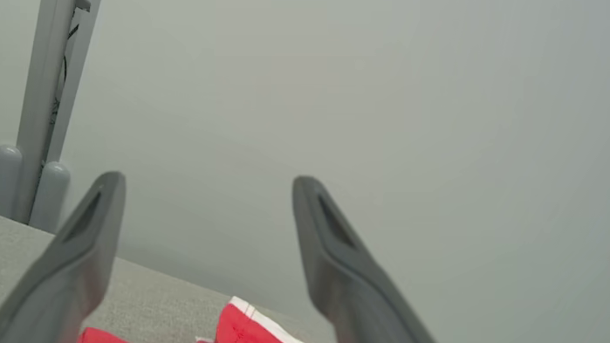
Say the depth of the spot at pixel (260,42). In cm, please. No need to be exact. about 49 centimeters
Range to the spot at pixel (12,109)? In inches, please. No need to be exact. about 20 inches
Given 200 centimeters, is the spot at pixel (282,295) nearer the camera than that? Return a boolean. true
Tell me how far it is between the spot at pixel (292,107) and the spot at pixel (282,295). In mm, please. about 330 millimeters
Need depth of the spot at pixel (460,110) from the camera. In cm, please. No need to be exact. about 56 centimeters
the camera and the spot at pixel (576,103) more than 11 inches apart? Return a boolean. true
